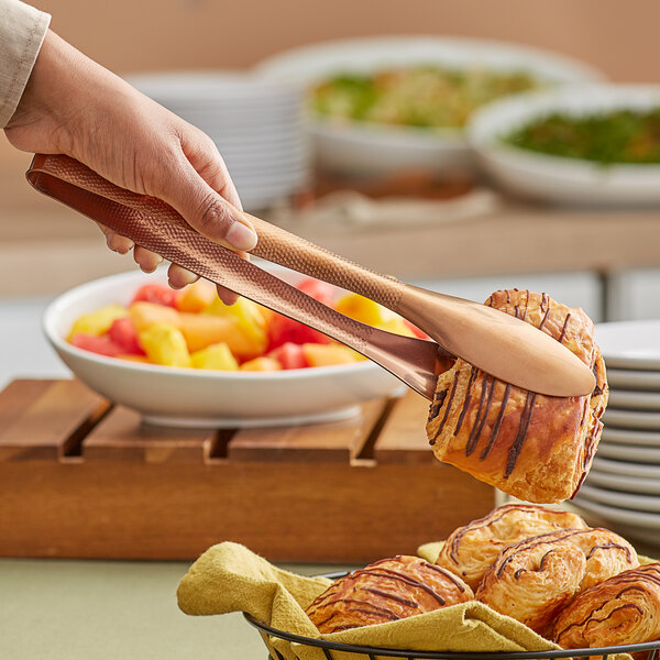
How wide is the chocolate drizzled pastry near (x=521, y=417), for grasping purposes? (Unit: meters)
0.07
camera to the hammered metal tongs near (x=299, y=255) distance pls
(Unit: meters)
0.74
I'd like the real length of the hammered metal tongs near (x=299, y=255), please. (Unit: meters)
0.26
